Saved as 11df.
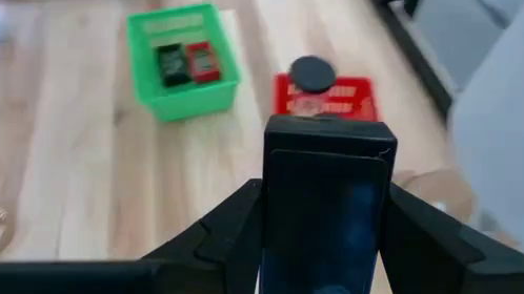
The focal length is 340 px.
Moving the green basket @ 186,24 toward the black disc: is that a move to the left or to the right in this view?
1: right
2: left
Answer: 1
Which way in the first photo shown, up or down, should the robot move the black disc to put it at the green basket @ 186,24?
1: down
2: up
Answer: 2
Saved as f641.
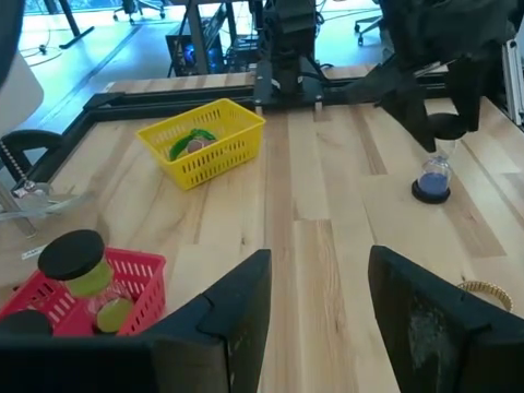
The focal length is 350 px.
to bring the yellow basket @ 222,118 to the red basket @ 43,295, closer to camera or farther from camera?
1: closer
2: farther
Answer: 1
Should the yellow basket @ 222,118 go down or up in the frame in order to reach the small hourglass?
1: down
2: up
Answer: 1
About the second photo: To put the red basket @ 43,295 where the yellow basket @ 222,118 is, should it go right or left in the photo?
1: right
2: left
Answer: 1
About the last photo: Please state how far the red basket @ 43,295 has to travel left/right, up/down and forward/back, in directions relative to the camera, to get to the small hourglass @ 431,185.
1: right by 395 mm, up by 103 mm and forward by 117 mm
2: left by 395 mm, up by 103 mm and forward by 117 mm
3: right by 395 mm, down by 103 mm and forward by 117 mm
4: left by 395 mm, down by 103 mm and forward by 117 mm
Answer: 1
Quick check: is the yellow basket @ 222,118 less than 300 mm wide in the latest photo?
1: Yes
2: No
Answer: 1
